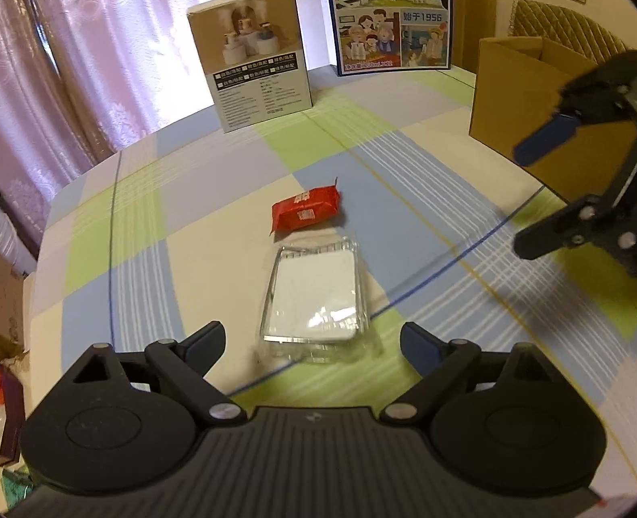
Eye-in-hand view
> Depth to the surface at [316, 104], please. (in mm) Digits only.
396
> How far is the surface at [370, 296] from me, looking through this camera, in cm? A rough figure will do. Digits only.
21
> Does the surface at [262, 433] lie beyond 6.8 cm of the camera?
No
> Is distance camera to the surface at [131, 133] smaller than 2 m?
Yes
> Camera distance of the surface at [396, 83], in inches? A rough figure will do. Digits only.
17
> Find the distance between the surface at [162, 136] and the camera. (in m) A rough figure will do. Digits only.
0.41
